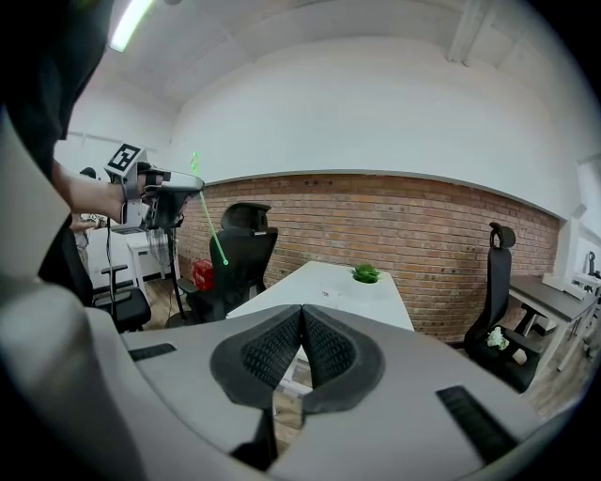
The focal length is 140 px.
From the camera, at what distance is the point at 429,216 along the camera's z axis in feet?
2.69

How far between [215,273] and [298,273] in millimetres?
475

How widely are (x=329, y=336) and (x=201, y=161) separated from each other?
2022mm

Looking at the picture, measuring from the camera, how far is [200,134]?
1344 mm

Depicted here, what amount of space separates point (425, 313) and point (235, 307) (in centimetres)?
146.5

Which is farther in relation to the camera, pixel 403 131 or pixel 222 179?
pixel 222 179

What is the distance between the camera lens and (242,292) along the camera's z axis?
84.0 cm

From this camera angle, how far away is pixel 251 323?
2.89 inches

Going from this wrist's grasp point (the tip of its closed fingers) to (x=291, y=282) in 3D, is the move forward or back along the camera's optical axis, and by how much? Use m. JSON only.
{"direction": "forward", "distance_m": 0.623}

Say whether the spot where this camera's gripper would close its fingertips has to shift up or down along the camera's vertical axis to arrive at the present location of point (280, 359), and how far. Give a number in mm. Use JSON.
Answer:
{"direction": "down", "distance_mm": 28}

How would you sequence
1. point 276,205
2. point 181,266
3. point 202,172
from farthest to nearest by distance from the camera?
point 181,266, point 202,172, point 276,205

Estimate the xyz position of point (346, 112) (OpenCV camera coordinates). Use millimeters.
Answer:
(333, -916, 811)

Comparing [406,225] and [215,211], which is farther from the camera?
[215,211]

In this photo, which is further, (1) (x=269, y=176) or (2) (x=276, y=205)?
(2) (x=276, y=205)

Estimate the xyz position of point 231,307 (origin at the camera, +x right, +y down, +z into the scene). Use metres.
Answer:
(-0.449, 0.451, 0.806)

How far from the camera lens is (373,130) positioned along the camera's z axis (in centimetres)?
77.1

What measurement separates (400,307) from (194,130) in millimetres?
2711

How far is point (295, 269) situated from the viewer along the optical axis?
1.22 m

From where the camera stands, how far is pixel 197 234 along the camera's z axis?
167.3cm

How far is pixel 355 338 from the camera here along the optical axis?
0.06 m

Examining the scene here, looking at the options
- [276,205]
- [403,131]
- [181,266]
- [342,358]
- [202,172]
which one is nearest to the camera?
[342,358]

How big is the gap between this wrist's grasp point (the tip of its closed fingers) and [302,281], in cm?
67.2

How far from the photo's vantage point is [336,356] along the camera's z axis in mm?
65

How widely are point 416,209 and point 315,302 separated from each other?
947 millimetres

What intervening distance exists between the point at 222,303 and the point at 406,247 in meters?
1.29

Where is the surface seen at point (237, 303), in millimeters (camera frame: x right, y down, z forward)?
(-422, 436, 837)

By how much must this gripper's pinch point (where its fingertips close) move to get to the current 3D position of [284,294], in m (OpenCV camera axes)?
(-0.069, 0.198, 0.491)
